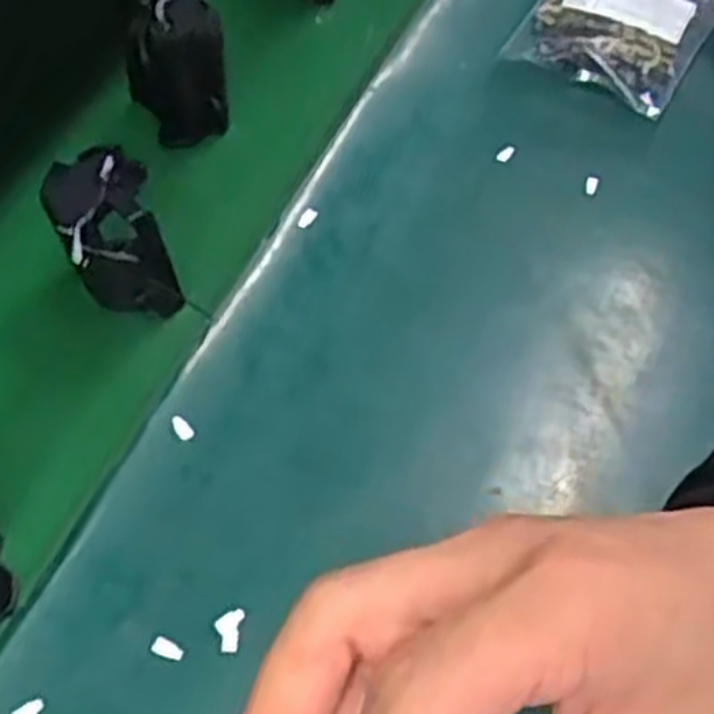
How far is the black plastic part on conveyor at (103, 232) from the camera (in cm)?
44.0
